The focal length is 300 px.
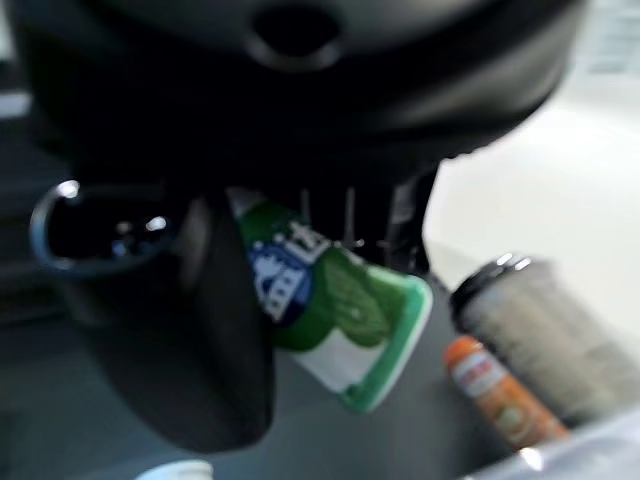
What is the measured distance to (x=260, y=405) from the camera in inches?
3.19

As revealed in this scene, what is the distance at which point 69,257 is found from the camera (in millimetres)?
62

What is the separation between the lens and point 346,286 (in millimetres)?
94

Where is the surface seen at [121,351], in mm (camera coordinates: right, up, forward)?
(-42, -21, 64)

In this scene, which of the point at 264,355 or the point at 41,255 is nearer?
the point at 41,255

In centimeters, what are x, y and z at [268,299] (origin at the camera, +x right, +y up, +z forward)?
(-1.6, -1.5, 9.3)

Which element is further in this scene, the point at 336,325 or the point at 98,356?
the point at 336,325

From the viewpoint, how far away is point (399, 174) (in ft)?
0.22

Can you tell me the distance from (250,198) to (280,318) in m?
0.05

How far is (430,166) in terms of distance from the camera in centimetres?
6.8

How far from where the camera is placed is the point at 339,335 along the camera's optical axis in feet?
0.29

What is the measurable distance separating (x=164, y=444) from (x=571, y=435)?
0.34m

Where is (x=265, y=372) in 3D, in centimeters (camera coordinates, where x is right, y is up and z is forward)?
(-1.5, -3.4, 8.5)

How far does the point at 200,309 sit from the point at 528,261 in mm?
214

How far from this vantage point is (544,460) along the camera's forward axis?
13.4 cm

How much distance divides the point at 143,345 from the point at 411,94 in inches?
2.81

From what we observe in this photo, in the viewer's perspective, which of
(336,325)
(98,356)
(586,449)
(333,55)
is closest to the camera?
(333,55)

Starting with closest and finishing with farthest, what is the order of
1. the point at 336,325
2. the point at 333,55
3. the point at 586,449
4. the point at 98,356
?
the point at 333,55
the point at 98,356
the point at 336,325
the point at 586,449

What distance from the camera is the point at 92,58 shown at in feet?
0.14

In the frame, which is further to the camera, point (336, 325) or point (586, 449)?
point (586, 449)

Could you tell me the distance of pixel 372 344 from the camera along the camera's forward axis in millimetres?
89

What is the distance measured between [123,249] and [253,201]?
0.184 ft
